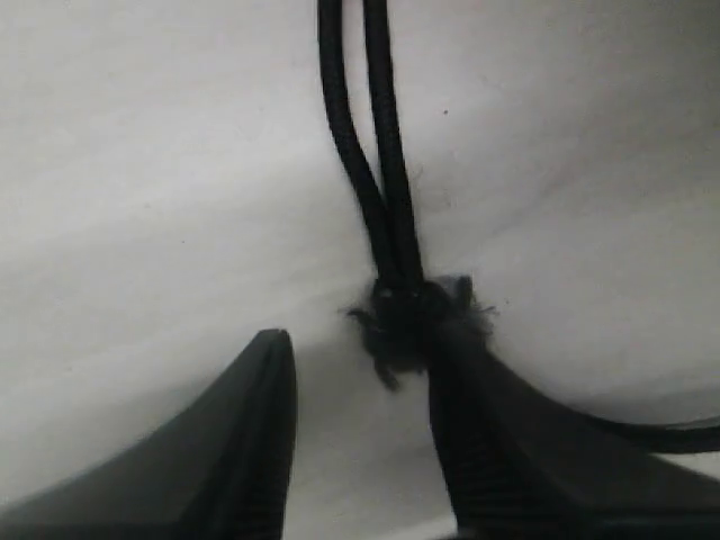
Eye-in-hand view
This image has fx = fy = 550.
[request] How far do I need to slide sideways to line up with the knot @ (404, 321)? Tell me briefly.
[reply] Measured left/right from the fingertips, the knot @ (404, 321) sits 1.2 cm to the right.
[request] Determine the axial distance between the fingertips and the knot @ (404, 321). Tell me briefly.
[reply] Measured along the approach axis, the fingertips are short of the knot @ (404, 321) by 4.6 cm.
